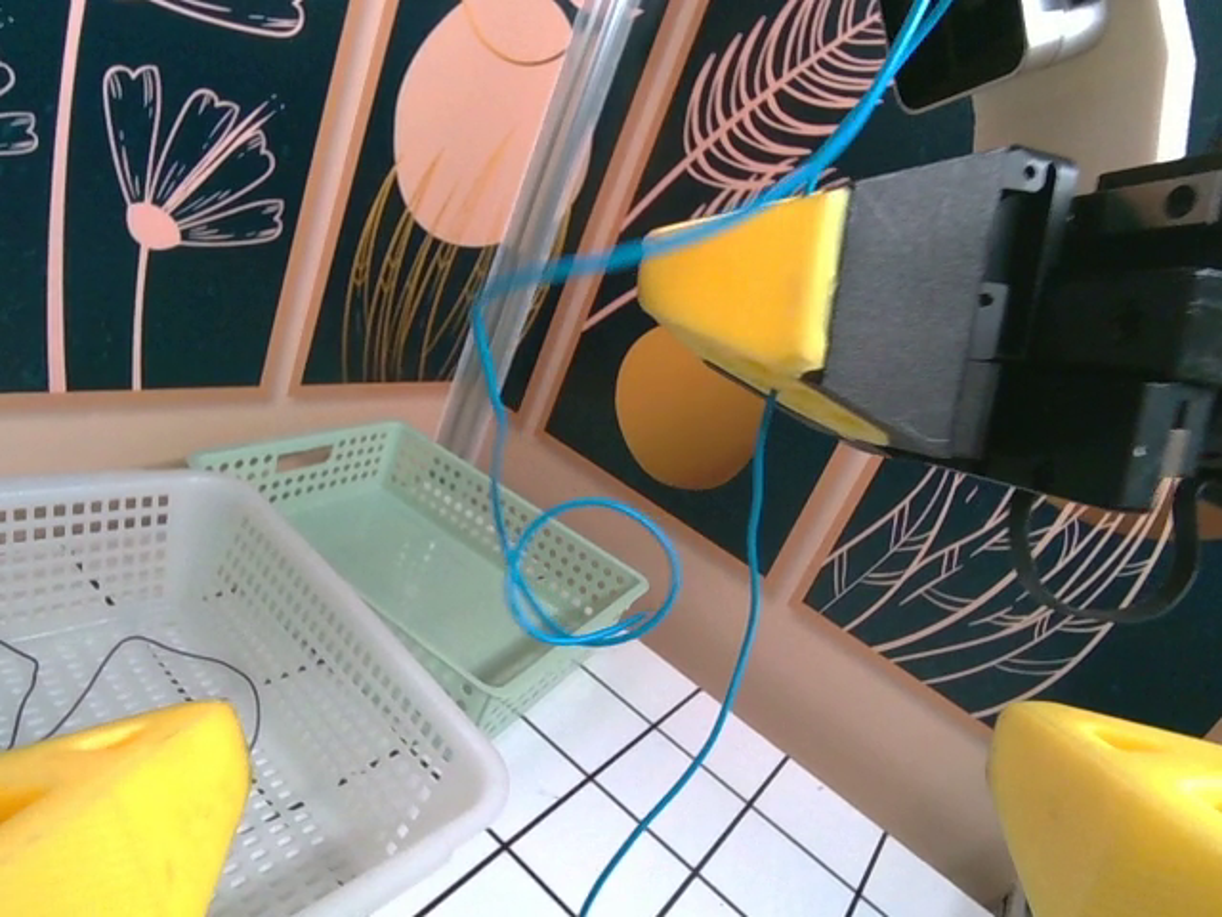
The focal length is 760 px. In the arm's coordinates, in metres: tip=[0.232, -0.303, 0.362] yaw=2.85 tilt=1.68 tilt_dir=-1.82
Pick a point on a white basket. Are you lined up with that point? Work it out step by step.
White basket: at (375, 774)
Where the gripper would land if lowered vertically: below the image
Error right in the image ≈ -0.033 m
Error up in the image ≈ 0.286 m
Image right, in the arm's axes = (cos(yaw), sin(yaw)) = (cos(2.85), sin(2.85)) = (-0.958, 0.287)
Image up, in the arm's axes = (-sin(yaw), cos(yaw)) = (-0.287, -0.958)
Move = error right × image right + error up × image up = -0.033 × (-0.958, 0.287) + 0.286 × (-0.287, -0.958) = (-0.050, -0.283) m
Goal = tip + move = (0.232, -0.303) + (-0.050, -0.283) = (0.182, -0.586) m
Length of the move = √((-0.050)² + (-0.283)²) = 0.287 m
Lined up (within 0.02 m)? 0.287 ≥ 0.02, so no
